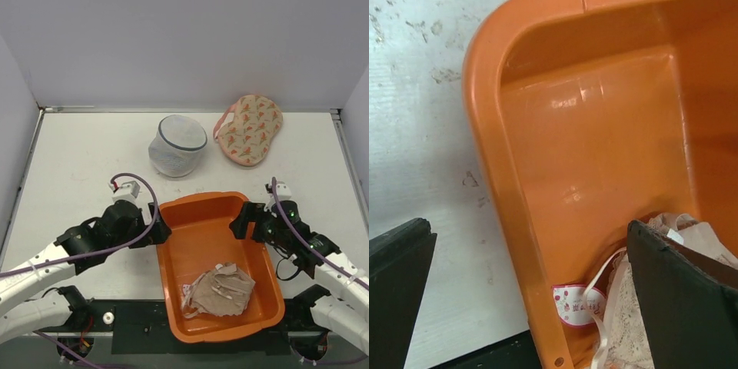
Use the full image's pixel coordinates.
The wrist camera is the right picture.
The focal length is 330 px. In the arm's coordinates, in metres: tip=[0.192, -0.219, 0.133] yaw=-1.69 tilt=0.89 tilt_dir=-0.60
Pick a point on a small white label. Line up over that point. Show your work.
Small white label: at (570, 303)
Going straight down, the gripper lands at: (511, 219)
Gap right in the picture ≈ 0.102 m
Gap up in the picture ≈ -0.108 m
Picture right, in the arm's axes = (cos(yaw), sin(yaw)) = (cos(-1.69), sin(-1.69)) = (-0.119, -0.993)
Picture up, in the arm's axes = (-sin(yaw), cos(yaw)) = (0.993, -0.119)
Move = gap right · picture right + gap up · picture up = 0.102 · (-0.119, -0.993) + (-0.108) · (0.993, -0.119) = (-0.119, -0.088) m
Goal = tip + move = (0.192, -0.219) + (-0.119, -0.088) = (0.073, -0.307) m
Distance to move = √((-0.119)² + (-0.088)²) = 0.148 m
Lined up before moving (within 0.02 m)? 0.148 ≥ 0.02, so no
